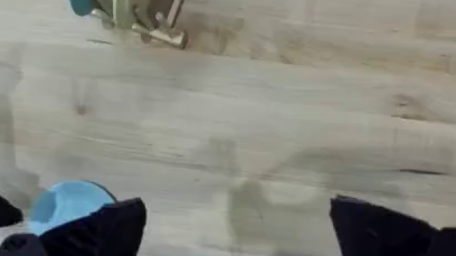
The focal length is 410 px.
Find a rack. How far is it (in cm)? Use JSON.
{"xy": [141, 0], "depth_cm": 42.8}
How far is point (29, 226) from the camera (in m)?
0.495
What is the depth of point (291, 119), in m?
0.476
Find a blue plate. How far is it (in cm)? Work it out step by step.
Position in the image: (64, 201)
Edge pixels: (29, 216), (103, 187)
Size in pixels = sqrt((103 - 29)^2 + (216 - 187)^2) = 79 px
Actual size ≈ 9.7 cm
Depth = focal length * actual size / size in pixels = 410 * 9.7 / 79 = 50.3 cm
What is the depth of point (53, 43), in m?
0.495
